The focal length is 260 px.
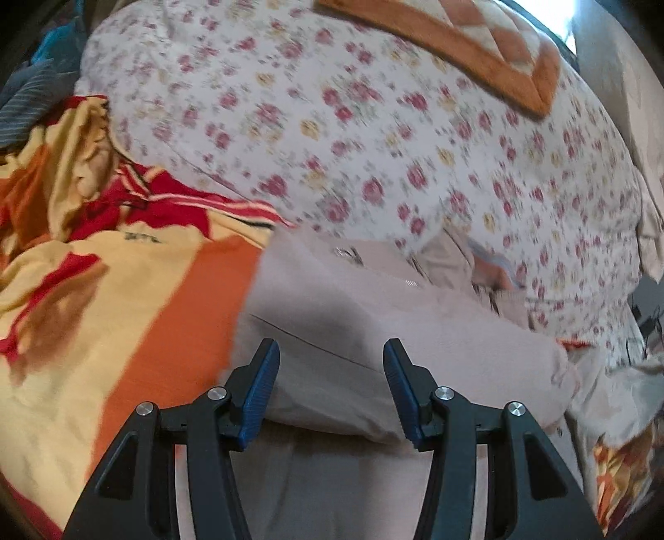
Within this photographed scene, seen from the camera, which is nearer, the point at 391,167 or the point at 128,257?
the point at 128,257

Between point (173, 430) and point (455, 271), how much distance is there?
0.300 meters

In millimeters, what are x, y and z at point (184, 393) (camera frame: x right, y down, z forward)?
(-90, 70, 125)

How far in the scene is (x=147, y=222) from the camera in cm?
22.5

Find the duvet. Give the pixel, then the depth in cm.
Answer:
(374, 145), 27.3 cm

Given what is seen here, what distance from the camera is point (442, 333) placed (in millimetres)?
229

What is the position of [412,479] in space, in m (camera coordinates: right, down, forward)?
(0.052, 0.130, 0.122)

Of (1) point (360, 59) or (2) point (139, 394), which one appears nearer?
(2) point (139, 394)

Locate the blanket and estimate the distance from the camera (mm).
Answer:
(125, 311), 139 mm

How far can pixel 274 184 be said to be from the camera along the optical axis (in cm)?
28.1

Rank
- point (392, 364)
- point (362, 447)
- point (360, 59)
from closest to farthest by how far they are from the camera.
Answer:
point (392, 364)
point (362, 447)
point (360, 59)

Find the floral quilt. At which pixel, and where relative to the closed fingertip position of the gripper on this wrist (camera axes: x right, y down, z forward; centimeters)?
(374, 124), offset (5.1, -22.3, 13.8)

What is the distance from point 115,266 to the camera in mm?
154

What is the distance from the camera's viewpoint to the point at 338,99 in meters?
0.260

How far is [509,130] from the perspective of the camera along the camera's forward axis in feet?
0.891

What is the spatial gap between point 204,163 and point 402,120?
0.839 feet

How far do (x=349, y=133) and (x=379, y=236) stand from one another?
0.131 meters

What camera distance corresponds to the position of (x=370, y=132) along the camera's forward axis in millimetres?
270

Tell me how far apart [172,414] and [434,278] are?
0.281 m

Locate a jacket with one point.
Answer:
(374,345)

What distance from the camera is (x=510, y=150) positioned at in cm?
28.8
